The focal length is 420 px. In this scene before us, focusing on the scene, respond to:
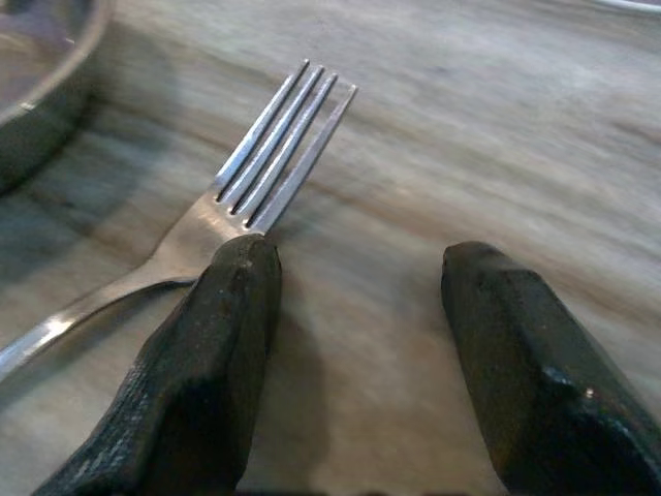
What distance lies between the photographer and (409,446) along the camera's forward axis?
79 millimetres

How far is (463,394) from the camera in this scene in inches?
3.25

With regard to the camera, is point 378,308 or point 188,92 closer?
point 378,308

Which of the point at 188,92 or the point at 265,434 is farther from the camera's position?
the point at 188,92

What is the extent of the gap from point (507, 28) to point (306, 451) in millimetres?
166

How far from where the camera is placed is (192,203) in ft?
0.353

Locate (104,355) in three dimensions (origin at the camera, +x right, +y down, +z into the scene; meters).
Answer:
(-0.045, 0.023, 0.084)

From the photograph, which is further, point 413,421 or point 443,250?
point 443,250

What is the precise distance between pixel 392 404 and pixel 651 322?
0.060m

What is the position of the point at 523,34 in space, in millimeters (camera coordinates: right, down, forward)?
(75, -79, 160)

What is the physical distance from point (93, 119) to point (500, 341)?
126mm

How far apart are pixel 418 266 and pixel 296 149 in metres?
0.049

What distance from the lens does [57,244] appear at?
100 mm

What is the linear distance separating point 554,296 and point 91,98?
13.8cm

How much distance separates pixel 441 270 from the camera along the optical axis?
0.323 feet

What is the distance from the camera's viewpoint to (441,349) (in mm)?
88

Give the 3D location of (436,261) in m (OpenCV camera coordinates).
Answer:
(0.026, 0.005, 0.100)

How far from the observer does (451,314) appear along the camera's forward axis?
91 mm

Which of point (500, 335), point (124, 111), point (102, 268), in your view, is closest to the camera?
point (500, 335)

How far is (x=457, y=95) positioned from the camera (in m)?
0.137

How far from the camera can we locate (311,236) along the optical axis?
10.3cm

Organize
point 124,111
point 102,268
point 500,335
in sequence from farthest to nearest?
1. point 124,111
2. point 102,268
3. point 500,335
